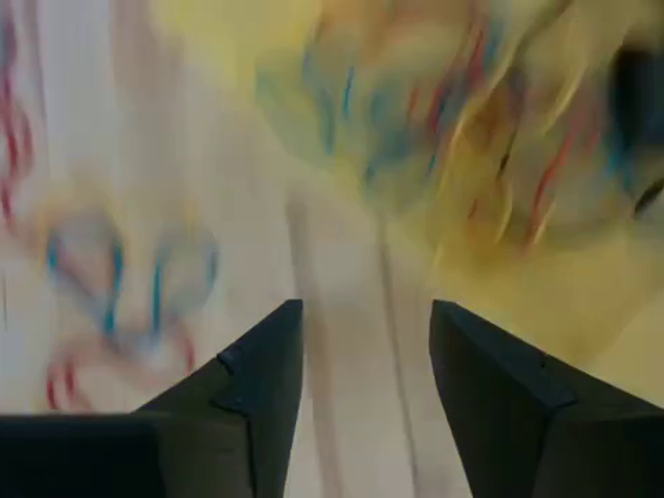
[request] what depth is pixel (324,401) at
[reply] 222 millimetres
[request] Tell me the distance from the viewpoint to pixel (234,104).
[reply] 239 millimetres
[request] Does pixel (234,230) lie beyond 600 millimetres of the camera? (yes/no)
[reply] No
[request] does pixel (479,340) exceed 30 millimetres in distance from the camera
(yes/no)
[reply] Yes
[request] Tell me how far it is between pixel (437,91) and pixel (234,104).
[reply] 106 millimetres
[request] Pixel (238,252) and pixel (152,282): distance?
[reply] 50 millimetres
